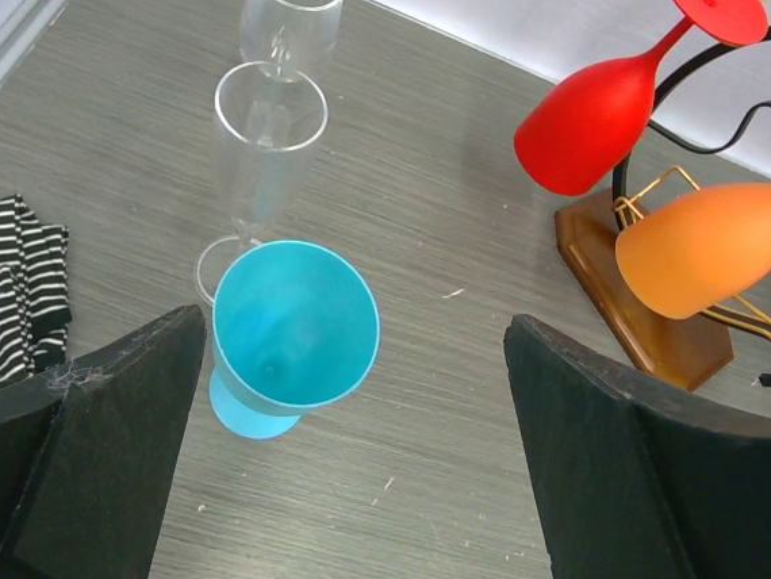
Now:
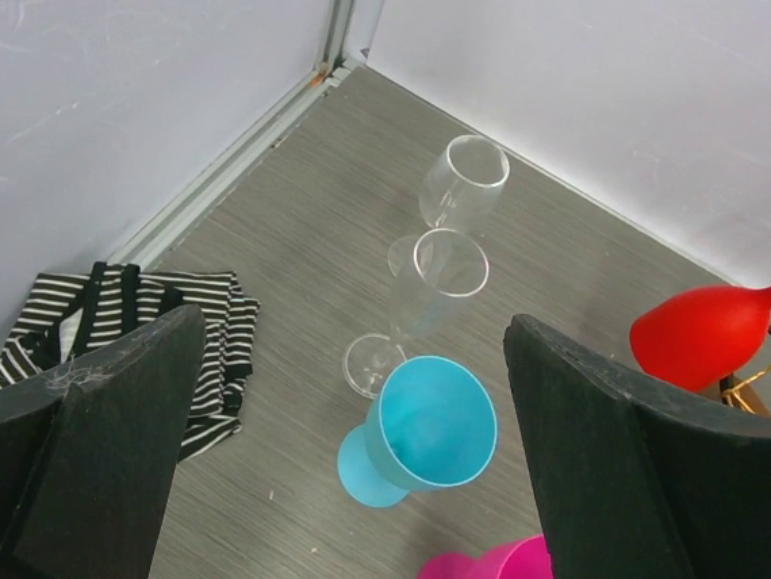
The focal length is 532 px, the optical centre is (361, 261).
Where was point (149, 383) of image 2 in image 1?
on the gripper
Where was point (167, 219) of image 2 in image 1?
out of view
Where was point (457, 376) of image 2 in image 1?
[318, 260]
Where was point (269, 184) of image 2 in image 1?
[51, 75]
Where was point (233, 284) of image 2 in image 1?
[21, 212]
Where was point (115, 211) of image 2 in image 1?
out of view
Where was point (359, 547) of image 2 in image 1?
[256, 487]
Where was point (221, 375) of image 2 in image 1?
[24, 332]
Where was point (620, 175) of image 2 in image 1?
[483, 2]
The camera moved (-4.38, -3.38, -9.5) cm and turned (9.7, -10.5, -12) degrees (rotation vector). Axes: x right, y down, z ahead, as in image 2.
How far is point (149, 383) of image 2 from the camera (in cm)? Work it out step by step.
In image 1: it moves with the camera, so can't triangulate
Estimated depth ≈ 11.1 cm
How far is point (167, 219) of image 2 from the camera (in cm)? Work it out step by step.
In image 1: out of view, so can't triangulate
Estimated depth ≈ 59.3 cm
